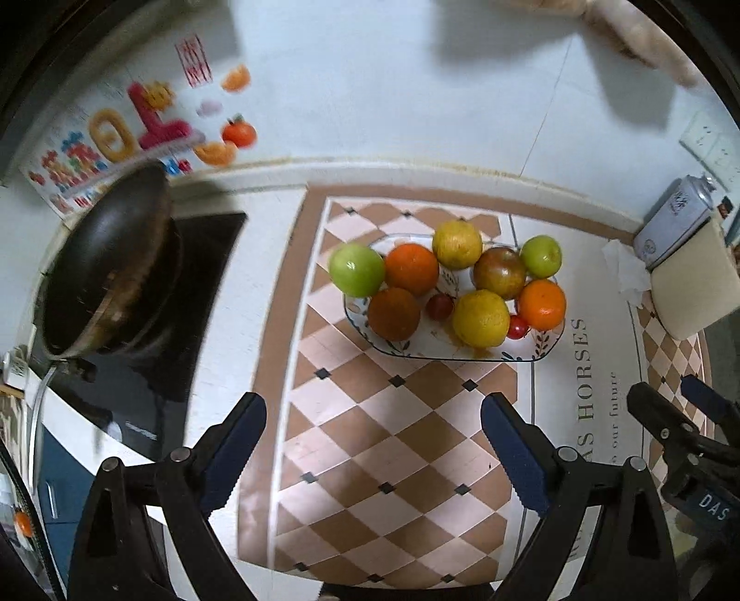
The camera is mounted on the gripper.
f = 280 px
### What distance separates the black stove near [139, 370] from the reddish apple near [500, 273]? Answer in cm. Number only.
49.4

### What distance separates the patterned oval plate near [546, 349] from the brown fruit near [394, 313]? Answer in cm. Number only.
18.3

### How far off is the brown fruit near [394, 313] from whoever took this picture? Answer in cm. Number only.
27.2

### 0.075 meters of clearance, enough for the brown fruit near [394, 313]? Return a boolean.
True

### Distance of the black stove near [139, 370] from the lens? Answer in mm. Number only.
302

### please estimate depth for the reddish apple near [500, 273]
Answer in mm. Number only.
282

